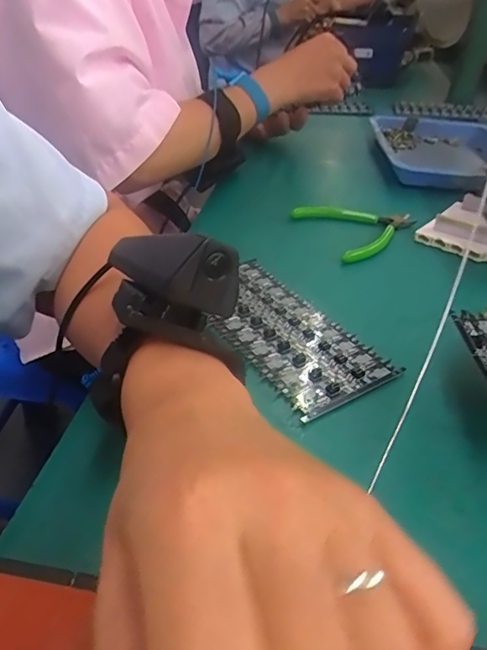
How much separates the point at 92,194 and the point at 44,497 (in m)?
0.178

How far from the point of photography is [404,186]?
58.8 cm

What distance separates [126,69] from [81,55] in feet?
0.164

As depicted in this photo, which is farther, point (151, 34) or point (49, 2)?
point (151, 34)

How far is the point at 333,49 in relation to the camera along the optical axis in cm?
57.1

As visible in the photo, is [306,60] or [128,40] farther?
[306,60]

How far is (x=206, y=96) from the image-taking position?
506 millimetres

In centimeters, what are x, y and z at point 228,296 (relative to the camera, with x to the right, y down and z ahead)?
(-0.6, -1.2, 20.5)

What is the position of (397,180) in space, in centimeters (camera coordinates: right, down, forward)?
(18.1, -17.0, 59.5)

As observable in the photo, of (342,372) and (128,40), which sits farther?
(128,40)

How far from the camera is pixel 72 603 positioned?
0.536ft

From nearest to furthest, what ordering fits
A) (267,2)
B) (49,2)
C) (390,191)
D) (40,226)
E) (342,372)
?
(40,226) → (342,372) → (49,2) → (390,191) → (267,2)

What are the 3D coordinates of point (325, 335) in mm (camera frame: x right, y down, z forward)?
(56, 7, 346)

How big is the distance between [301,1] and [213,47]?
0.303 meters

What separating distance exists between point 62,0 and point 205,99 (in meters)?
0.151

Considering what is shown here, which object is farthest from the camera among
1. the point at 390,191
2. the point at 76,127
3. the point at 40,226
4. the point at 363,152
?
the point at 363,152

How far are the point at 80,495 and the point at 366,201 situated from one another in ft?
1.653

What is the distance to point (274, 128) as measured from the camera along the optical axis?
66.3cm

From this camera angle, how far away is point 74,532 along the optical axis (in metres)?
0.235

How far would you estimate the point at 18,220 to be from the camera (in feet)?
0.864

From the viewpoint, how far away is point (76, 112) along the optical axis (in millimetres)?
441

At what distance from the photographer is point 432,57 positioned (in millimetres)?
1225

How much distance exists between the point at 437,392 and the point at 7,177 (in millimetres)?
267
